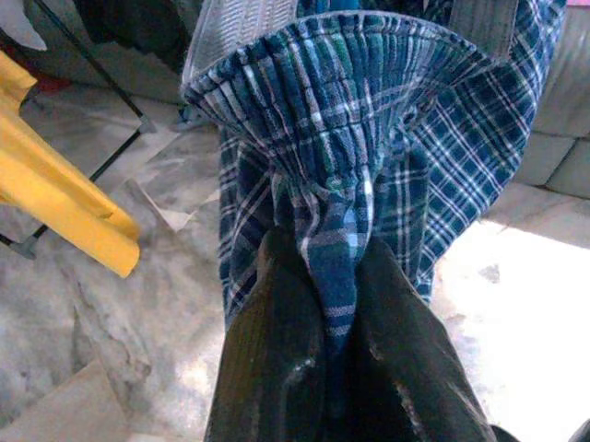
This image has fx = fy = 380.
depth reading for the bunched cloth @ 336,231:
6 cm
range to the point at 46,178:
64 cm
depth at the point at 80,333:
83 cm
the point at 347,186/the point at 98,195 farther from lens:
The point at 98,195
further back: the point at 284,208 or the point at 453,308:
The point at 453,308
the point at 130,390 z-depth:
75 cm
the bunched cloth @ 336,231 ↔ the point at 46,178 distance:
74 cm
